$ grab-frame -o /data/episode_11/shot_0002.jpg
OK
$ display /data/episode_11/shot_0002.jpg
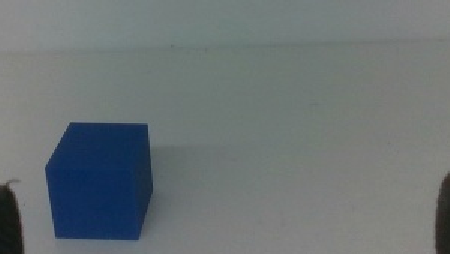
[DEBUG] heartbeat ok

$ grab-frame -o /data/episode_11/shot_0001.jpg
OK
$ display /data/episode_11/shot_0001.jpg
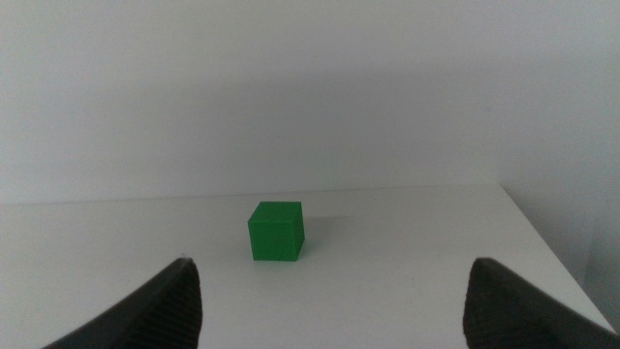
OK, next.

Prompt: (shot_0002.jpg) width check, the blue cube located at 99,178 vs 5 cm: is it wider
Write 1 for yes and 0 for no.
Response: 1

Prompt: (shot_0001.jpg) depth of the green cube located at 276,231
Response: 47.9 cm

